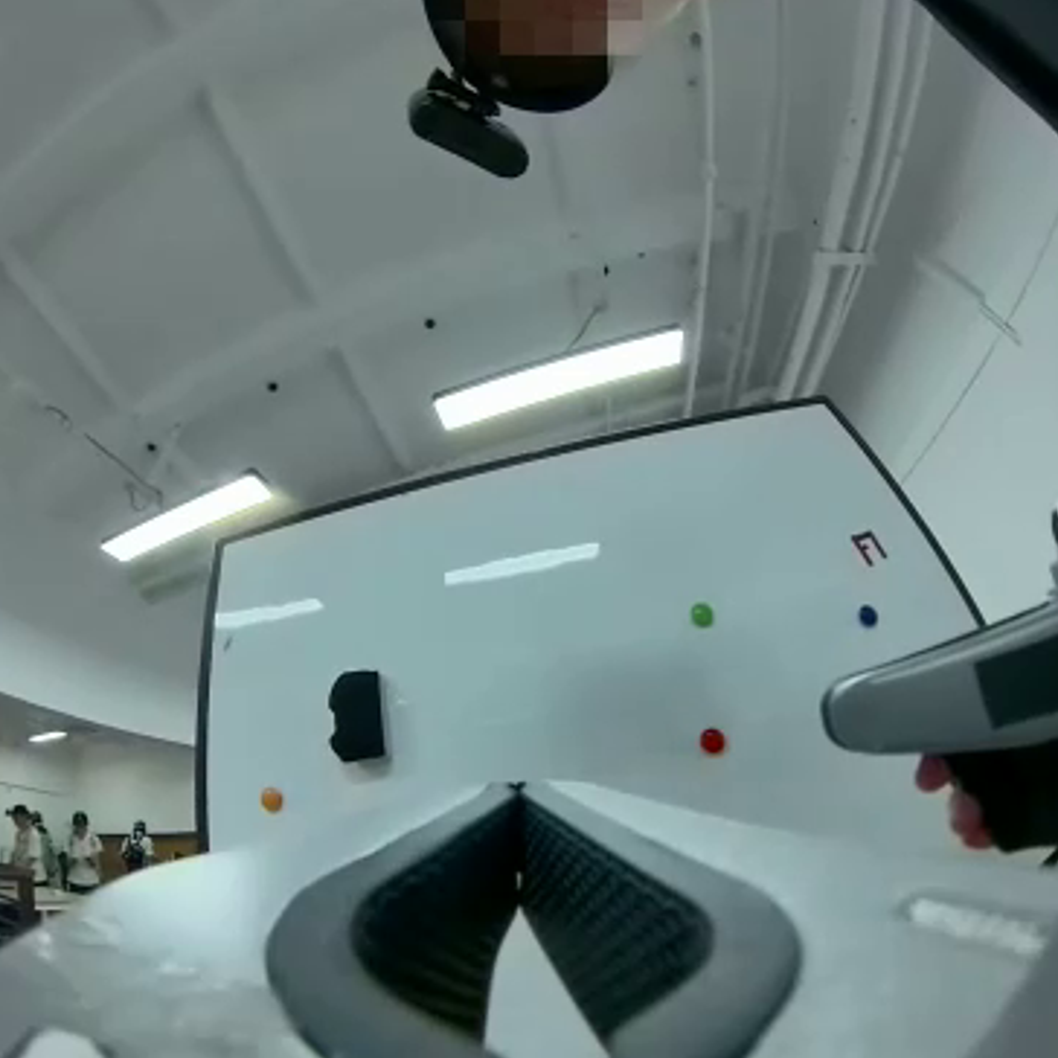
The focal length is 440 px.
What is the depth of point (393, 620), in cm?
59.5
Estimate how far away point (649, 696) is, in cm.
49.9
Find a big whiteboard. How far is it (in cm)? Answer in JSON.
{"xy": [550, 652], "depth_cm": 54.4}
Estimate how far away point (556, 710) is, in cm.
50.6
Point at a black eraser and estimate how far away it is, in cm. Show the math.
Location: (353, 716)
Edges: (358, 669), (358, 762)
Size in the image = 762 - 669 = 93 px
Physical size ≈ 11.3 cm
Depth = focal length × physical size / size in the image = 440 × 11.3 / 93 = 53.5 cm
